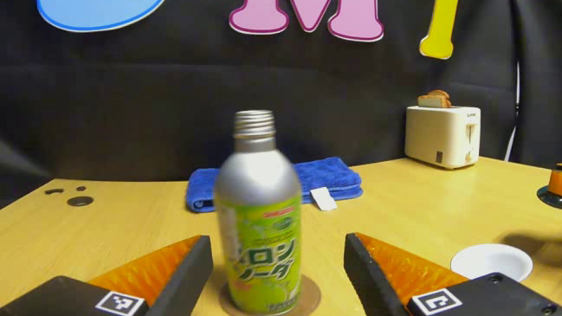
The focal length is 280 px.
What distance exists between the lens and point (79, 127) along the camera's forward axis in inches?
17.72

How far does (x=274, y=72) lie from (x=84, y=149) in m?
0.446

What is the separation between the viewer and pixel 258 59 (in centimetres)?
50.6

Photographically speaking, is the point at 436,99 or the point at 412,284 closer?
the point at 412,284

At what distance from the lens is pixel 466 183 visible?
1.742 feet

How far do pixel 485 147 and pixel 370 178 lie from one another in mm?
563

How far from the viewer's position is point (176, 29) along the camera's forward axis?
425mm

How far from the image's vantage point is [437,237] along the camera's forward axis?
1.083ft

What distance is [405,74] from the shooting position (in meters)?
0.642

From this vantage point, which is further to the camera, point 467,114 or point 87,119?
point 467,114

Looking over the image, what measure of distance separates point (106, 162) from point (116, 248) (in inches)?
11.23

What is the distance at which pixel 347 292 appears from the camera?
0.799ft

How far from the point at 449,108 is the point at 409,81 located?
0.464 feet

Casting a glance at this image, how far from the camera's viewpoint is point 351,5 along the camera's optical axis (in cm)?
49.9

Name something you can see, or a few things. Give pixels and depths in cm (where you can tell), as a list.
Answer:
- teacup (492, 262)
- round brown coaster (308, 300): 23.5 cm
- green label (258, 219): 17.6 cm

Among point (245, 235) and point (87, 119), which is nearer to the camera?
point (245, 235)

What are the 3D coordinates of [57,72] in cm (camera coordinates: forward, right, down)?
(38.3, -43.6, -16.3)

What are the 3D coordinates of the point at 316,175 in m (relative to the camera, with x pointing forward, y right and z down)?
(0.586, 0.075, 0.043)
